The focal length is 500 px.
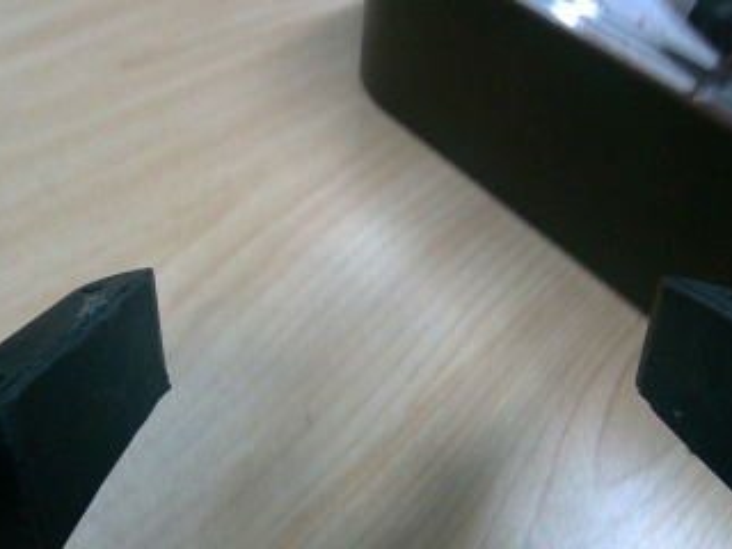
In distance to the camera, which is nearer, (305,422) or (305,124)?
(305,422)

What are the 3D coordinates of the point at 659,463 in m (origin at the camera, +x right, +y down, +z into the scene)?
(0.077, 0.049, 0.130)

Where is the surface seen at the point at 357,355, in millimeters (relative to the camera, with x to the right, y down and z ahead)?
(-2, 23, 140)

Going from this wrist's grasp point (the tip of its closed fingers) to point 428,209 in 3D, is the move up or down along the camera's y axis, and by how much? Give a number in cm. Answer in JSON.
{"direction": "up", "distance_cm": 3.0}

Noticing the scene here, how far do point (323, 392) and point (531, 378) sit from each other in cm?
5.8

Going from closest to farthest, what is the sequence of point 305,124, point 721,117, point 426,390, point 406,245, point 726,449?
point 726,449
point 721,117
point 426,390
point 406,245
point 305,124

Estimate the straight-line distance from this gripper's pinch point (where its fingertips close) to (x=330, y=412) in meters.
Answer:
0.037

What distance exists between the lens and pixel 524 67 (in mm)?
139

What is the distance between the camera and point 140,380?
7.7cm

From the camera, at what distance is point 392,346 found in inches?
5.60

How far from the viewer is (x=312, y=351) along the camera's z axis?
0.459 feet

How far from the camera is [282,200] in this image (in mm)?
168

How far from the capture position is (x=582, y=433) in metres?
0.133

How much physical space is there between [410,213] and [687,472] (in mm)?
107

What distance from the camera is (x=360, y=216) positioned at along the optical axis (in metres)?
0.167

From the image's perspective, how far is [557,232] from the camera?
0.530 feet

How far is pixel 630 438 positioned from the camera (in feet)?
0.437

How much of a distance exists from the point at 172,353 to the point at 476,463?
0.086 metres

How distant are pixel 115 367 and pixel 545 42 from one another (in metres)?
0.126

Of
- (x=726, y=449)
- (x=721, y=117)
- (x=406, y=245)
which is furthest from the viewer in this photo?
(x=406, y=245)

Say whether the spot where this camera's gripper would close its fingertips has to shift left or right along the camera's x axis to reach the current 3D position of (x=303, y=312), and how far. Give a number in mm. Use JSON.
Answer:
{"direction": "left", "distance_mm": 26}

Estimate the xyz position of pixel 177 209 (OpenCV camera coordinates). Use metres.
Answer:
(-0.063, -0.022, 0.163)

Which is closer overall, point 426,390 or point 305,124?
point 426,390

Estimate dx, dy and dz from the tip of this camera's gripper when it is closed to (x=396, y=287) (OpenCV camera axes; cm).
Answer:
(0.2, -0.4, 4.0)

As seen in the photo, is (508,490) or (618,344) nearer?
(508,490)

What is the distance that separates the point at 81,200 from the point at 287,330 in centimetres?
8.5

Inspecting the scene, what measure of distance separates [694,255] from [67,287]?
0.573 feet
